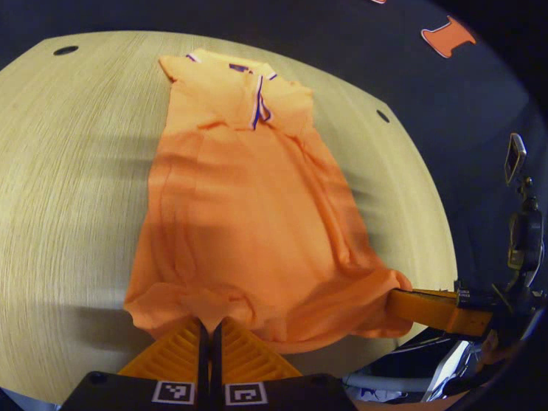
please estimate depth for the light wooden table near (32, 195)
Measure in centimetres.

13.4 centimetres or so.

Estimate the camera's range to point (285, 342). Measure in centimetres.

Somewhere near 17.5 centimetres.

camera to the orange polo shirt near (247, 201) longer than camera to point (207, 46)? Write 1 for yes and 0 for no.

0

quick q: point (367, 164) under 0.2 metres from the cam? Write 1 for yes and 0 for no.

0

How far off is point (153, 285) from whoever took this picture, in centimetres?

It's about 15.1 centimetres away.

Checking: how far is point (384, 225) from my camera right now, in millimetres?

352 millimetres or so.

